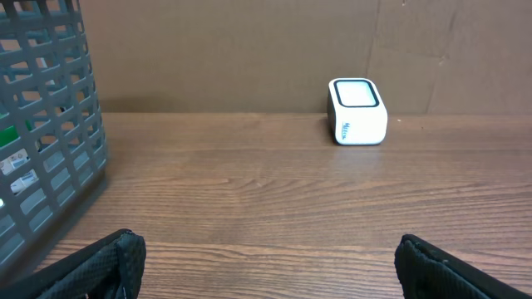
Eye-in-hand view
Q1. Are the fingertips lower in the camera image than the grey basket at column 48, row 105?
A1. yes

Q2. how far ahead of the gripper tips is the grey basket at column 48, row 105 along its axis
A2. about 18.4 centimeters

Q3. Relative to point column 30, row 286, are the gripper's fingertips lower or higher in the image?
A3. higher

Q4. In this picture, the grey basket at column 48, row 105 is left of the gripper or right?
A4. left

